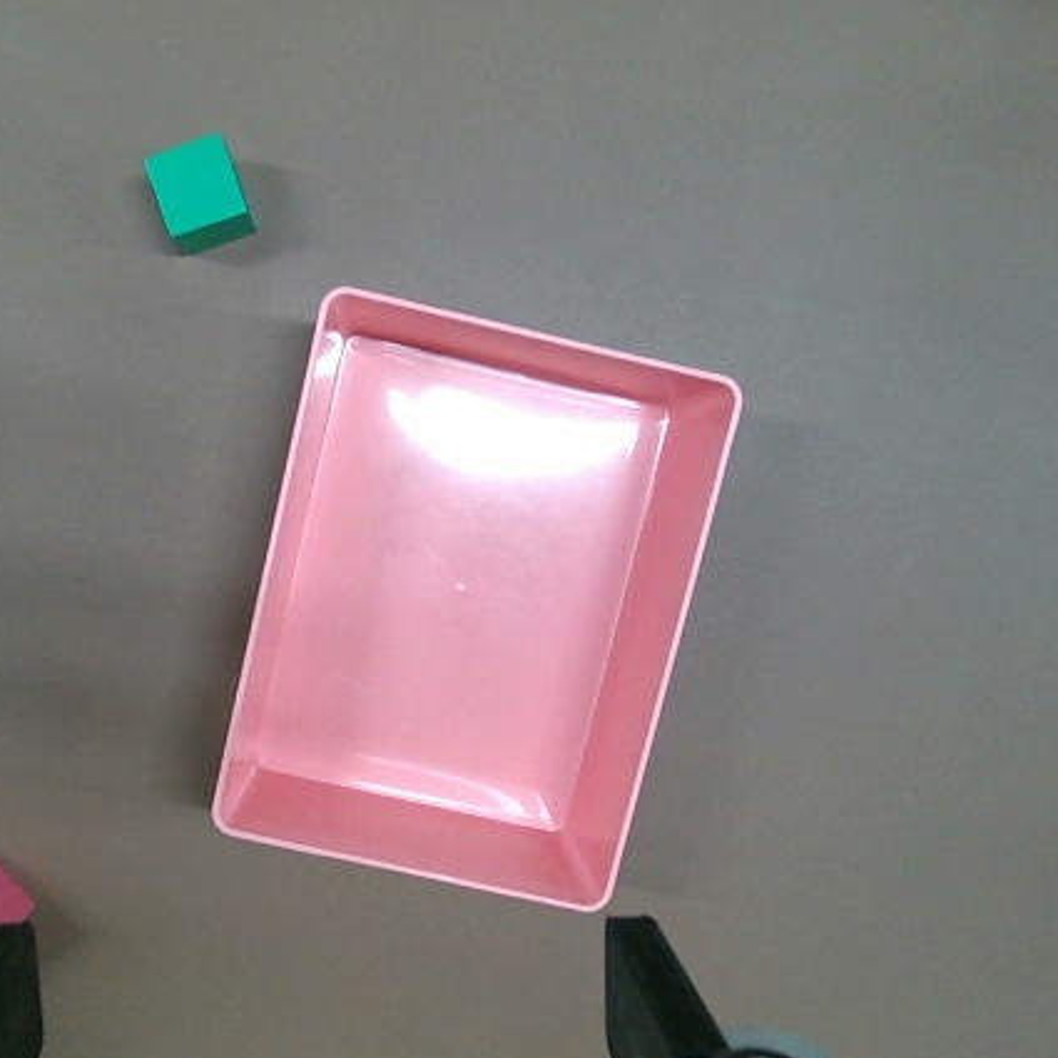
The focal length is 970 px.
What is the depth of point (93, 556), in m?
0.645
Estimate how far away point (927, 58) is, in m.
0.601
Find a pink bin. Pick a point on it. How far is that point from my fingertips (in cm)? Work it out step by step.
Where the fingertips would meet: pixel (322, 932), depth ~ 16.4 cm
Pink bin: pixel (688, 566), depth ~ 55.5 cm
Forward = object depth - fingertip depth = 55.5 - 16.4 = 39.1 cm
Right of the fingertips ~ 18.5 cm
Down from the fingertips ~ -6.8 cm
Total distance = sqrt(forward**2 + right**2 + down**2) = sqrt(39.1**2 + 18.5**2 + (-6.8)**2) = 43.8 cm
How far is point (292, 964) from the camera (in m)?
0.682
